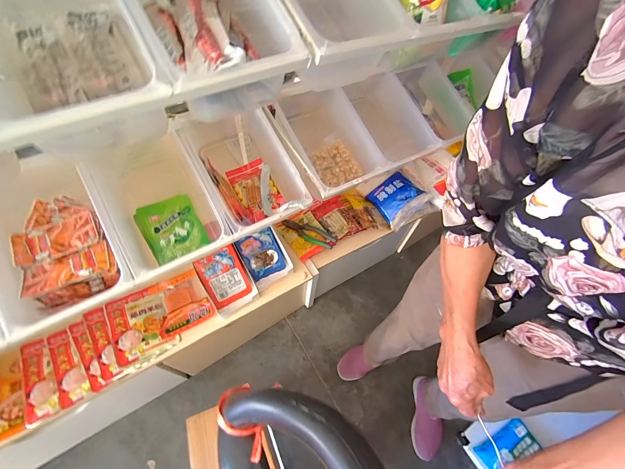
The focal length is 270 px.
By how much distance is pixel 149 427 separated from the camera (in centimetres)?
90.5

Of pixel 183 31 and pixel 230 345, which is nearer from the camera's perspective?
pixel 183 31

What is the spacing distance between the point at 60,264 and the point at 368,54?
700mm

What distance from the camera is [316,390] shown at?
0.97 metres

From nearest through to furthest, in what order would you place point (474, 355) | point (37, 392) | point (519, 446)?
point (474, 355) → point (37, 392) → point (519, 446)

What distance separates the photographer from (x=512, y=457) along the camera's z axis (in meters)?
0.82

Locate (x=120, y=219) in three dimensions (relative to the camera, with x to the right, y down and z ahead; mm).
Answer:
(-479, -39, 679)

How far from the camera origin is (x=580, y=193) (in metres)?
0.17

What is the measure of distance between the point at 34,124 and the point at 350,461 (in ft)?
1.42

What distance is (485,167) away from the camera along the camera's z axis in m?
0.25

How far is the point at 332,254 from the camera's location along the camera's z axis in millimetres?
931

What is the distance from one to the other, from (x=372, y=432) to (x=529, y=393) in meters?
0.60

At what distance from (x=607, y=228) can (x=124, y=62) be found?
0.61 m

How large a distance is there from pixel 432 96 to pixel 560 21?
1.02 meters

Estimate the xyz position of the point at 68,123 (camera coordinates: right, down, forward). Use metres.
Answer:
(-0.276, -0.126, 0.308)

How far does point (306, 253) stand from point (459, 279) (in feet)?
1.87

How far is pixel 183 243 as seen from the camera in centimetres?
64.1

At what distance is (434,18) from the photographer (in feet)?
1.74

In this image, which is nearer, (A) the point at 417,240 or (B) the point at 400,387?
(B) the point at 400,387

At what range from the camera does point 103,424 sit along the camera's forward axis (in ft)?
2.87

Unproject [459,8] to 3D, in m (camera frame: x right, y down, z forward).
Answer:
(0.299, -0.461, 0.555)

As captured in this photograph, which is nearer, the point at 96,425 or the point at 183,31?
the point at 183,31

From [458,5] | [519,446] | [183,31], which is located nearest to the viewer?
[183,31]
